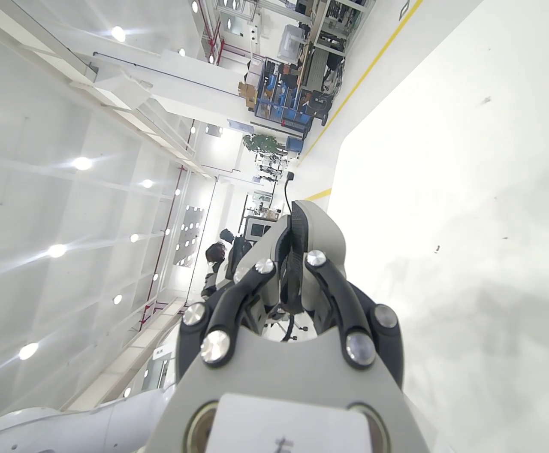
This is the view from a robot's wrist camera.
the camera and the spot at pixel (x=108, y=191) more than 3 m apart?
Answer:
yep
The spot at pixel (x=64, y=181) vs the spot at pixel (x=455, y=73): is the first one farther from the camera?
Answer:
yep
Hey, which is nearer the camera, the spot at pixel (x=369, y=104) or the spot at pixel (x=92, y=216)?
Answer:
Going with the spot at pixel (x=369, y=104).
Is the spot at pixel (x=181, y=68) more remote from the camera than the spot at pixel (x=416, y=249)?
Answer:
yep
Can you measure the spot at pixel (x=181, y=68) to the spot at pixel (x=416, y=249)?
Answer:
Around 5.84 m.
